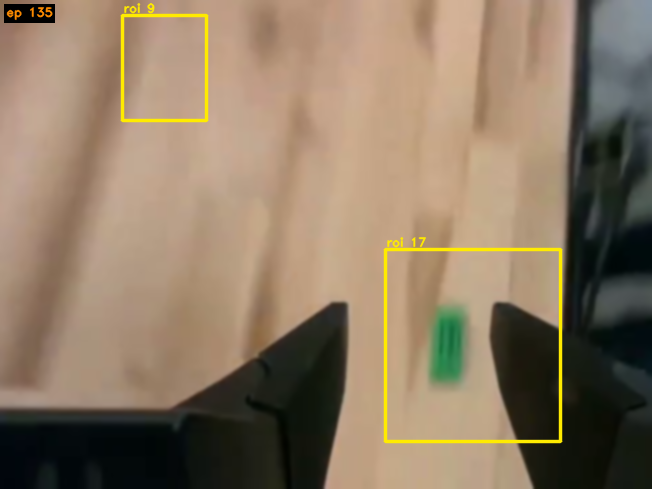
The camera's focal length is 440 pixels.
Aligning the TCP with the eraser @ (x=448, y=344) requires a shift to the right.
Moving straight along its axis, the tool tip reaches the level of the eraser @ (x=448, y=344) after 6 in.
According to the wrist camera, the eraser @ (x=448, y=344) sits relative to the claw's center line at 4 in down.
